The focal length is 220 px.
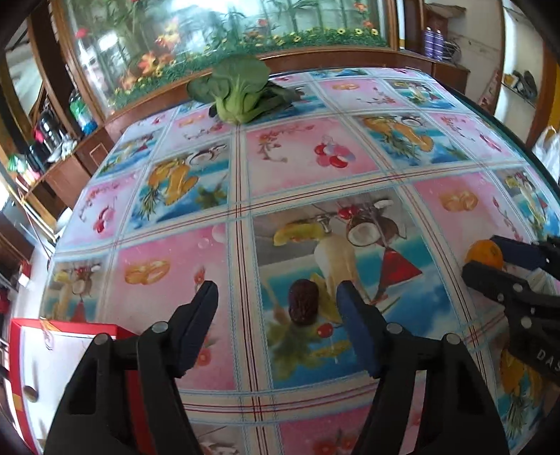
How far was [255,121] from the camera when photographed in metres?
0.282

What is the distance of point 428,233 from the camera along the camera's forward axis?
0.450ft

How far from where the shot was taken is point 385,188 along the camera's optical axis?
16.9 cm

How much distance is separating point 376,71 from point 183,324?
0.541 m

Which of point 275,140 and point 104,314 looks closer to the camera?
point 104,314

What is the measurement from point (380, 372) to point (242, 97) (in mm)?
308

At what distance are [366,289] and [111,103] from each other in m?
1.430

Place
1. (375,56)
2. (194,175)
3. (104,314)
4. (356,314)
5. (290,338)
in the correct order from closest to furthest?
(356,314)
(290,338)
(104,314)
(194,175)
(375,56)

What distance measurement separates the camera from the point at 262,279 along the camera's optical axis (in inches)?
5.49

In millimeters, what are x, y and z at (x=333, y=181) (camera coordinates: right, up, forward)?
(46, 39, 182)

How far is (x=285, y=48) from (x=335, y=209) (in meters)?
1.123

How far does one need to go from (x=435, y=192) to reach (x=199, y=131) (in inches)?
12.64

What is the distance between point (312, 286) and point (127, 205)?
235 mm

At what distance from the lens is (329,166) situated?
196mm

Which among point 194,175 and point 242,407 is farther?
point 194,175

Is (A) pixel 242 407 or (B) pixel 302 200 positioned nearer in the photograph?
(A) pixel 242 407

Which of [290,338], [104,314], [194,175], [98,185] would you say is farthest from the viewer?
[98,185]

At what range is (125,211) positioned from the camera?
0.213 metres

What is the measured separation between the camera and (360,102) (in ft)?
0.929

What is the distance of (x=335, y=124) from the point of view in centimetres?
24.3

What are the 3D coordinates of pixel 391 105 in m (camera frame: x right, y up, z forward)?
(0.174, 0.190, 0.270)

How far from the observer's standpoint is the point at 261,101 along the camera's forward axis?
26.9 cm

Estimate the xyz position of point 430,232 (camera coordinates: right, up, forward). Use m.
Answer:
(0.114, -0.003, 0.137)
